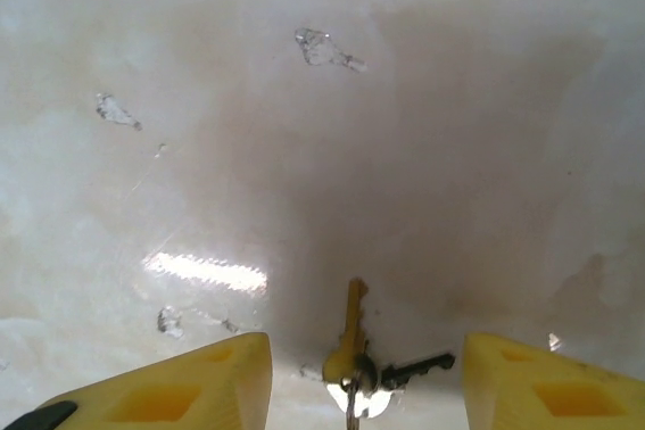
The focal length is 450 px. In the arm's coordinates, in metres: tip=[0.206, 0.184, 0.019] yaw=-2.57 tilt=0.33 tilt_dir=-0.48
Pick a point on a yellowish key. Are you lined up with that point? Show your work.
Yellowish key: pixel (350, 328)
Spot straight below the gripper: (374, 330)
Error right in the image ≈ -0.006 m
Error up in the image ≈ 0.000 m
Image right, in the arm's axes = (cos(yaw), sin(yaw)) = (cos(-2.57), sin(-2.57)) = (-0.841, -0.541)
Image up, in the arm's axes = (-sin(yaw), cos(yaw)) = (0.541, -0.841)
Move = error right · image right + error up · image up = -0.006 · (-0.841, -0.541) + 0.000 · (0.541, -0.841) = (0.005, 0.003) m
Goal = tip + move = (0.206, 0.184) + (0.005, 0.003) = (0.211, 0.187) m
Length of the move = √(0.005² + 0.003²) = 0.006 m
Lined up (within 0.02 m)? 0.006 < 0.02, so yes
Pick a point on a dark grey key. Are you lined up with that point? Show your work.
Dark grey key: pixel (416, 369)
Spot straight below the gripper: (374, 330)
Error right in the image ≈ 0.010 m
Error up in the image ≈ -0.009 m
Image right, in the arm's axes = (cos(yaw), sin(yaw)) = (cos(-2.57), sin(-2.57)) = (-0.841, -0.541)
Image up, in the arm's axes = (-sin(yaw), cos(yaw)) = (0.541, -0.841)
Move = error right · image right + error up · image up = 0.010 · (-0.841, -0.541) + (-0.009) · (0.541, -0.841) = (-0.013, 0.002) m
Goal = tip + move = (0.206, 0.184) + (-0.013, 0.002) = (0.193, 0.186) m
Length of the move = √((-0.013)² + 0.002²) = 0.013 m
Lined up (within 0.02 m)? 0.013 < 0.02, so yes
